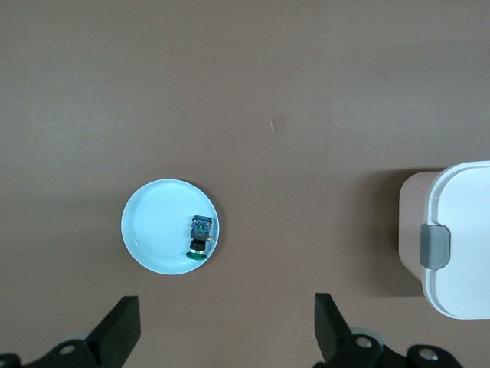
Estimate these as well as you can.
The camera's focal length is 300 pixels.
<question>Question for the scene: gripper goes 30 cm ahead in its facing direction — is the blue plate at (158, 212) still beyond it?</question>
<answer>yes</answer>
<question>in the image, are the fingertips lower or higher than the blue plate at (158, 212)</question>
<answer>lower</answer>
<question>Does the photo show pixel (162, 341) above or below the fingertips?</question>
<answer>below</answer>
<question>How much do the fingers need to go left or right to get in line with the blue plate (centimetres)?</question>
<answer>left 16.0 cm</answer>
